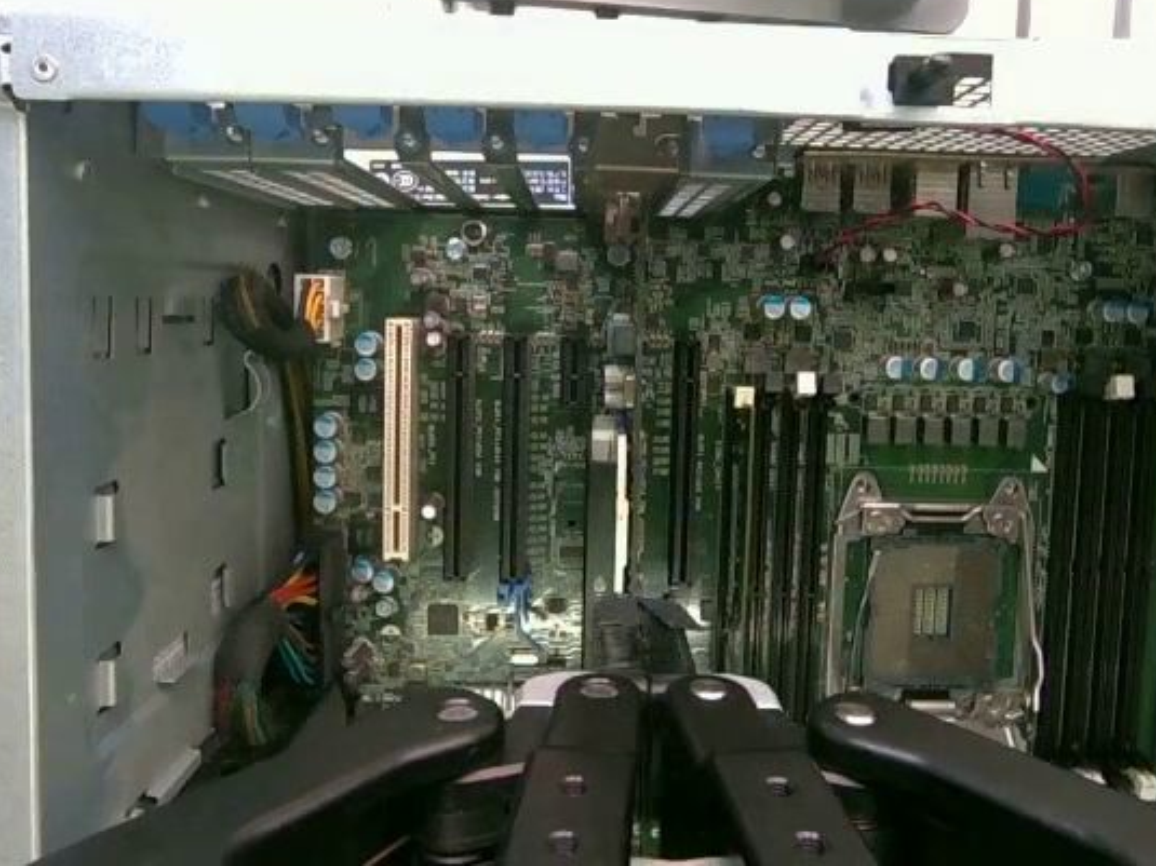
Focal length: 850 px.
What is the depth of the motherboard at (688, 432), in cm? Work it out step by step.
Actual span ≈ 28.0 cm
Opposite edges: (316, 414), (1077, 452)
Span in the image = √((1077 - 316)² + (452 - 414)²) = 762 px
Depth = focal length · actual span / span in the image = 850 · 28.0 / 762 = 31.2 cm
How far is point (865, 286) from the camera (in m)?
0.30
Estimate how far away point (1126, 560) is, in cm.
31.7
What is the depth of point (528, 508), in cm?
31.2
